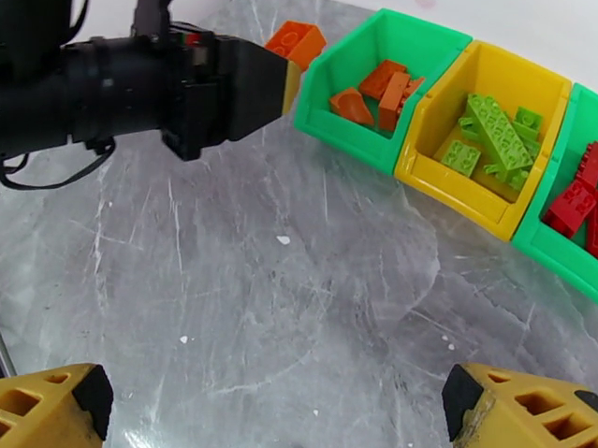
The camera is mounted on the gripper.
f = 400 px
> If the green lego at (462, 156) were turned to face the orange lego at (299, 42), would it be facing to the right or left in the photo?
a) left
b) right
a
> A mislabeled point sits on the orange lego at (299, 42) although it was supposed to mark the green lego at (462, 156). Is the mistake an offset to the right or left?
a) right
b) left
b
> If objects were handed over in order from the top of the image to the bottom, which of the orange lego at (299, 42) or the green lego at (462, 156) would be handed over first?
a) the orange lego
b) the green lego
a
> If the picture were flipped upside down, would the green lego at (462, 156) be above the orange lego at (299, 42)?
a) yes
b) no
a
